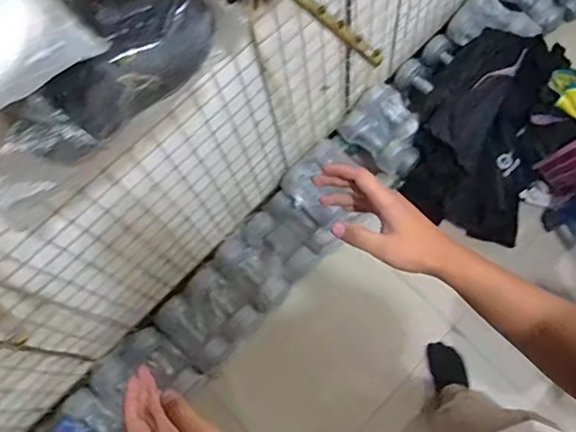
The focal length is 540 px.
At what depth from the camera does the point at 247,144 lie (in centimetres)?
125.4

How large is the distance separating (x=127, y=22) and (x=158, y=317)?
1061 mm

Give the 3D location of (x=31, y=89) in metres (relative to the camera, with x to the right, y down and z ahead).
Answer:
(-0.196, -0.098, 0.429)

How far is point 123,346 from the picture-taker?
1471 mm

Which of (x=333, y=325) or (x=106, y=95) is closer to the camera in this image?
(x=106, y=95)

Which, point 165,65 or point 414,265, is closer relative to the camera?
point 414,265

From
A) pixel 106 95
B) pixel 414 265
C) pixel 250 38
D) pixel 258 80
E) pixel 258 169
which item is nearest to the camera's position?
pixel 414 265

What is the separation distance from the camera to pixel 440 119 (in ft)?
4.816

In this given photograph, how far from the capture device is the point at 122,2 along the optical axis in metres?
0.582

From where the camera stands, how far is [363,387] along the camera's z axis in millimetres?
1486

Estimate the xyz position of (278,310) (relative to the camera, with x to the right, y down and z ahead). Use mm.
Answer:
(-24, 265, 1515)

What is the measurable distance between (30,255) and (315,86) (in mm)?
743

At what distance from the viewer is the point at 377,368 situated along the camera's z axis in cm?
147.9

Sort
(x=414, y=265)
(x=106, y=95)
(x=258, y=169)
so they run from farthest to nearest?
1. (x=258, y=169)
2. (x=106, y=95)
3. (x=414, y=265)

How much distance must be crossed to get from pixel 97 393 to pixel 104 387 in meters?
0.023

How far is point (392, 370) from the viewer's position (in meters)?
1.483

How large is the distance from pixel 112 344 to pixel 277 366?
1.430ft

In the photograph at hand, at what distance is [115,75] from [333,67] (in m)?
0.844

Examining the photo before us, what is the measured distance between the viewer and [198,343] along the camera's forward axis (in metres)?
1.485

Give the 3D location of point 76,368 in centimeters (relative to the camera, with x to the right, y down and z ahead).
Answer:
(-50.5, 36.5, 133.8)

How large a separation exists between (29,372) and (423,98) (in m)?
1.250

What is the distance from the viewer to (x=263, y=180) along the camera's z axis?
1470mm

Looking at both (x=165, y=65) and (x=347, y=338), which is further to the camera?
(x=347, y=338)
